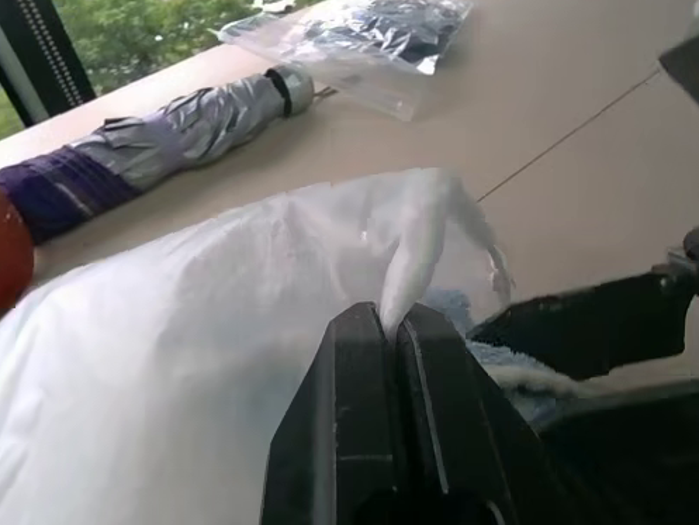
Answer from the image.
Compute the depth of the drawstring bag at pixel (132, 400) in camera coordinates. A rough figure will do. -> 10 centimeters
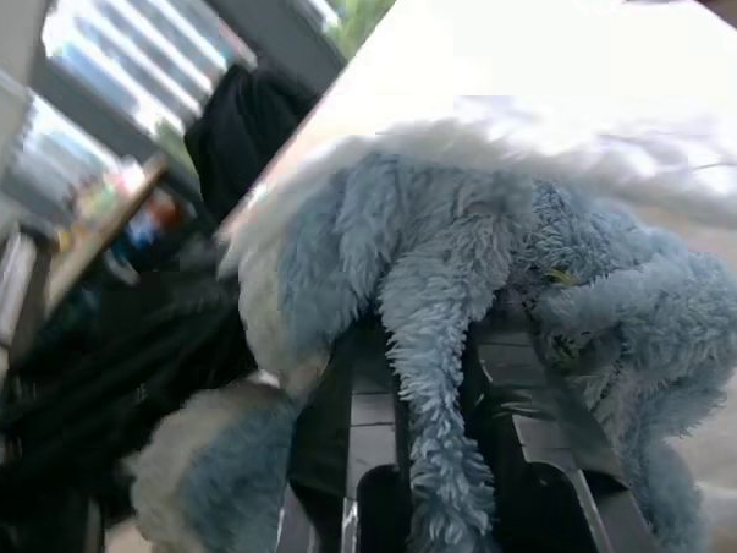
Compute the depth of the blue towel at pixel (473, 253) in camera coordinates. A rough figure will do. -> 7 centimeters
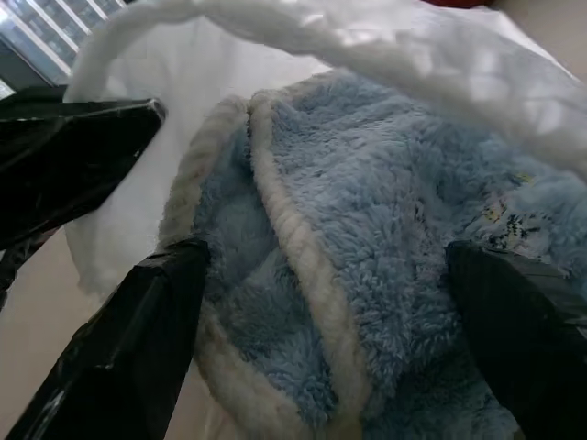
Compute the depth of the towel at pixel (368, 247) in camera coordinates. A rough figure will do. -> 8 centimeters
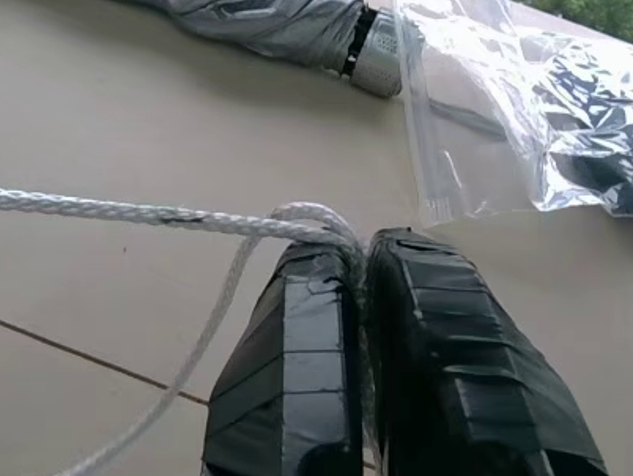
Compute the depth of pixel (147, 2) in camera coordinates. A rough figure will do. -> 28 centimeters
